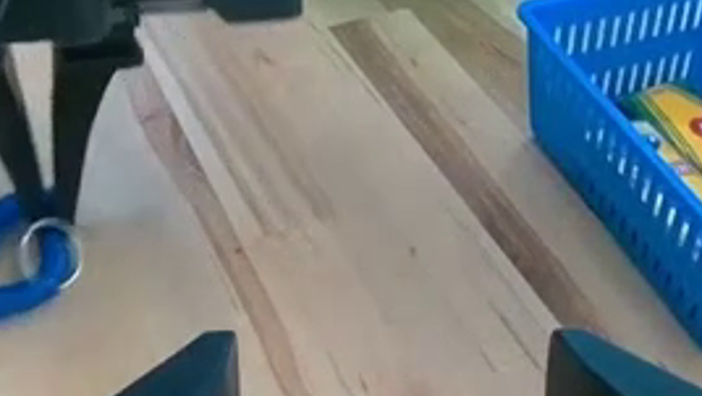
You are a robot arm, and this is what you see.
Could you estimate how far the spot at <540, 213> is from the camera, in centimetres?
About 33.4 cm.
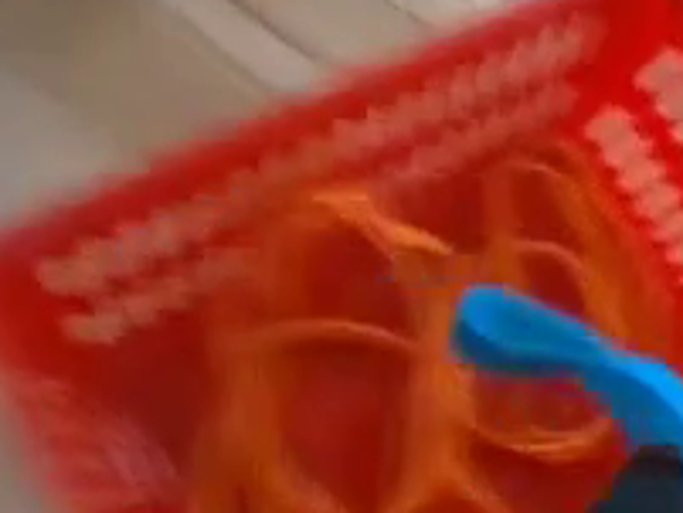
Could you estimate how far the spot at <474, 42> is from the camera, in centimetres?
About 21.3 cm.
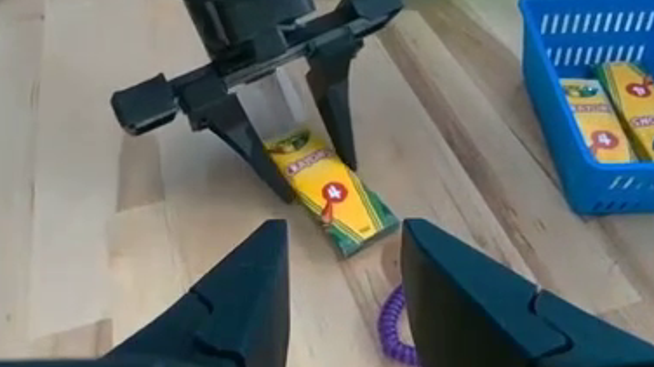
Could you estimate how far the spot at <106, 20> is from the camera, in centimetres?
About 47.7 cm.
